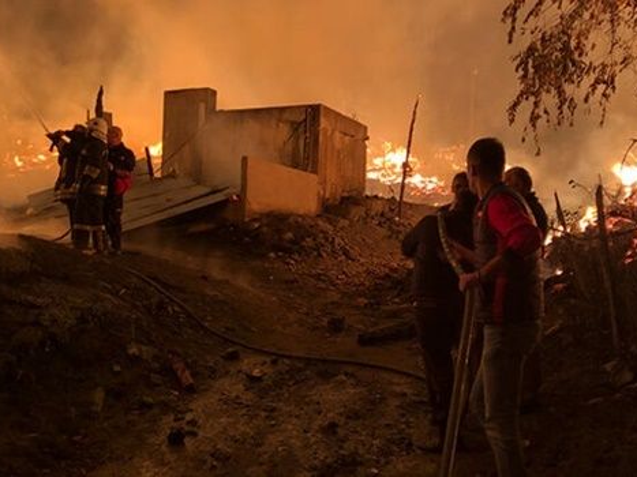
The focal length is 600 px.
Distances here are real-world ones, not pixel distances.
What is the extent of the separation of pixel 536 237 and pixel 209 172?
14.8m

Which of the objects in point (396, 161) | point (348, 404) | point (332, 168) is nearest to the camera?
point (348, 404)

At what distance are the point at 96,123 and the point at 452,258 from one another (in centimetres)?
670

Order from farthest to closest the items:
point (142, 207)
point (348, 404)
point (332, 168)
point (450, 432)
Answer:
point (332, 168), point (142, 207), point (348, 404), point (450, 432)

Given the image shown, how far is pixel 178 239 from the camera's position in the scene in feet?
45.4

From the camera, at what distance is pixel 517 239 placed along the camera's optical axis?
10.5 ft

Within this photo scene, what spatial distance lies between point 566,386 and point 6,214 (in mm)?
15627

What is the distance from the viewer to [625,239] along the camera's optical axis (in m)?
6.94

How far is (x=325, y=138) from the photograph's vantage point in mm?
16996

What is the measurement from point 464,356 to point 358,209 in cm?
1425

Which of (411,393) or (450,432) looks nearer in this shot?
(450,432)

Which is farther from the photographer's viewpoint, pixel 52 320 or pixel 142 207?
pixel 142 207

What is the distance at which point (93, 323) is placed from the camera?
628cm

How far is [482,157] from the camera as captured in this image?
3536 mm

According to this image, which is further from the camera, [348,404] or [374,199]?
[374,199]

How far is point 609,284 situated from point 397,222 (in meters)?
13.0

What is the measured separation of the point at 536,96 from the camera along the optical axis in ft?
21.8

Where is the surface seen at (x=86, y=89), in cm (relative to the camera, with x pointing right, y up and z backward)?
(-1359, 878, -3619)

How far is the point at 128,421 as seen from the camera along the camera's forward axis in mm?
5315

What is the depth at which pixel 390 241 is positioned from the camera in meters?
16.8

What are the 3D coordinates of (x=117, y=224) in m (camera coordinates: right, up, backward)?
(-3.28, 0.24, -10.07)

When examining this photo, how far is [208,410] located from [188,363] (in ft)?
3.41

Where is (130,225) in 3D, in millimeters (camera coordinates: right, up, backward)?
(-4028, 279, -13157)
